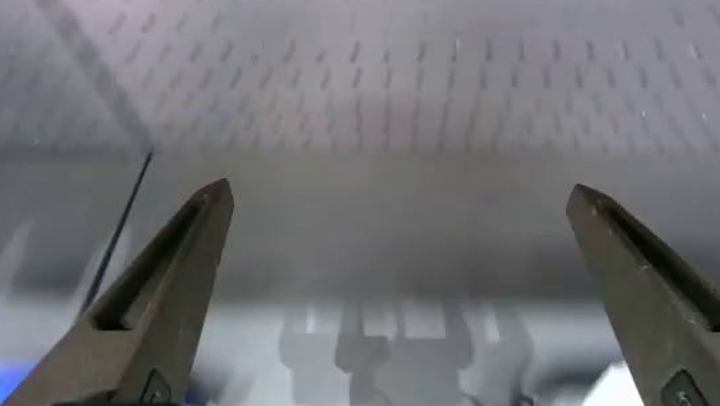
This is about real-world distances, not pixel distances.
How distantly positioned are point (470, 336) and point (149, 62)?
1.164 feet

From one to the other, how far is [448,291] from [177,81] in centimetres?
30.2

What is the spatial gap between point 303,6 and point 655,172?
35.3 cm

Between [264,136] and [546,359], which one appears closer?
[546,359]

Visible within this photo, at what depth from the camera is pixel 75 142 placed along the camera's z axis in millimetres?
463

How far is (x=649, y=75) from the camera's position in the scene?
0.372 metres

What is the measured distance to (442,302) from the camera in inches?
13.39

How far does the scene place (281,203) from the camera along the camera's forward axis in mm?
411

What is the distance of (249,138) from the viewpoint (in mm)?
445

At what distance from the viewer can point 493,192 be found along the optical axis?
40.6 centimetres

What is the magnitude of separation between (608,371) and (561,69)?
0.243m

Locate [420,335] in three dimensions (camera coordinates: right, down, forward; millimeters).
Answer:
(45, 99, 325)

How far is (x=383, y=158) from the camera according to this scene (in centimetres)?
43.7

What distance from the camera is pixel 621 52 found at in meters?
0.360

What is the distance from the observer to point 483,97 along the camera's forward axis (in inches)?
15.66

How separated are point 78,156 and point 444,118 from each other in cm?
38.2

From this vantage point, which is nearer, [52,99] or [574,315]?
[574,315]

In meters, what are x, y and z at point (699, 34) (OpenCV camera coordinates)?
(0.266, -0.133, 0.344)

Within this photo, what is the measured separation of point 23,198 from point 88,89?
0.127 meters

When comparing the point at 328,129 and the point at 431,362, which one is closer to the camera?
the point at 431,362

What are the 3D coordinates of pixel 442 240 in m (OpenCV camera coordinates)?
(0.070, 0.032, 0.375)
